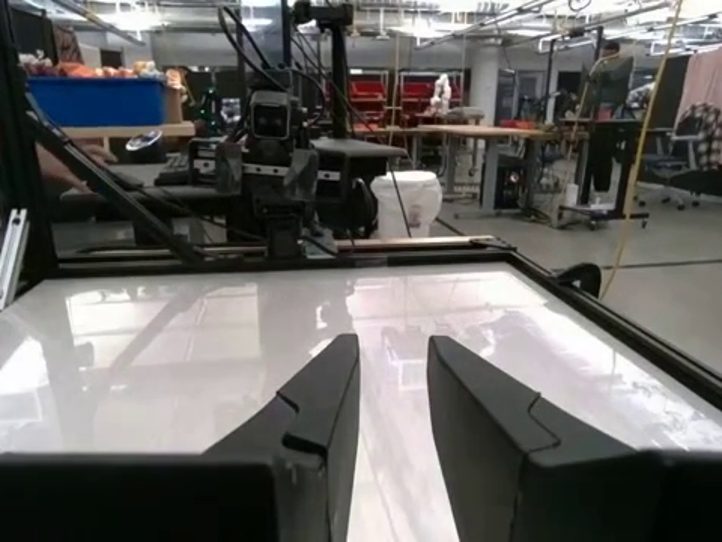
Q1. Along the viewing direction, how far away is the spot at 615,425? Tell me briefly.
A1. Somewhere near 42.2 centimeters.

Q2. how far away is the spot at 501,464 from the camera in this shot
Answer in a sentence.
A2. It's roughly 6.5 centimeters from the lens.

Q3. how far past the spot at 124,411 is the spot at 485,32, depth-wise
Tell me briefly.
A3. About 461.8 centimeters.

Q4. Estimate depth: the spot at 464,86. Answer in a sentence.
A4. The depth is 515.1 centimeters.

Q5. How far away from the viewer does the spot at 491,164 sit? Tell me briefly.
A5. Approximately 485.1 centimeters.

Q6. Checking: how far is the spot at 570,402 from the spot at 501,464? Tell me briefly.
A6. Around 44.0 centimeters.

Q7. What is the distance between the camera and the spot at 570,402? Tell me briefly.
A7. Roughly 45.6 centimeters.

